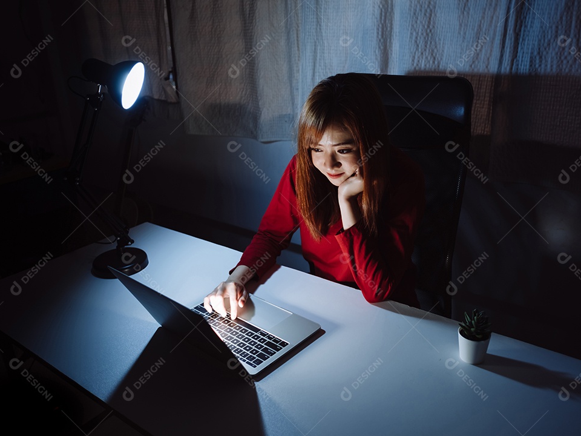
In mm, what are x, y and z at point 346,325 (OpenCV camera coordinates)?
(133, 254, 1113)

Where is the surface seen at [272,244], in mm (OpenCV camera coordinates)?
(-56, 85, 1483)

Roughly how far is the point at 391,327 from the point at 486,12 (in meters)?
1.13

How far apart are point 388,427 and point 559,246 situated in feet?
4.08

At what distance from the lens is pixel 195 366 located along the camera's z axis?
1.01 metres

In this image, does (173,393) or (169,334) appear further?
(169,334)

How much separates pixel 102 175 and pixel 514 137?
2839mm

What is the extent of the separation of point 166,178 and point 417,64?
1.86m

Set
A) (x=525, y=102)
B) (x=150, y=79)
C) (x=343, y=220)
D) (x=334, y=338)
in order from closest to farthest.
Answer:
(x=334, y=338) < (x=343, y=220) < (x=525, y=102) < (x=150, y=79)

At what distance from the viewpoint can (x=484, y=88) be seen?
63.9 inches

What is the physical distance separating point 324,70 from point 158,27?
1061 millimetres

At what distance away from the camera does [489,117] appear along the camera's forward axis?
164 cm

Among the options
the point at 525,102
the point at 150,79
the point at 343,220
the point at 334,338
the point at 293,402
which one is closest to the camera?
the point at 293,402

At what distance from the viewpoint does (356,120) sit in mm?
1207

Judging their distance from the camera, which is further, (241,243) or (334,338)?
(241,243)

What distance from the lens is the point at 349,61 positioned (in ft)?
6.32

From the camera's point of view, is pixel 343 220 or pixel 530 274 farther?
pixel 530 274

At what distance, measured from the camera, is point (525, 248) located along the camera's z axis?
5.89 ft

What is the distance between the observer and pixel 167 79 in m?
2.60

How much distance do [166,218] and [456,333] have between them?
8.12 feet

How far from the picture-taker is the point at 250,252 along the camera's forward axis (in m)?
1.41

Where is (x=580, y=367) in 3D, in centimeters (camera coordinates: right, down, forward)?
(58, 30, 92)

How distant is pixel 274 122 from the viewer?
2277 millimetres
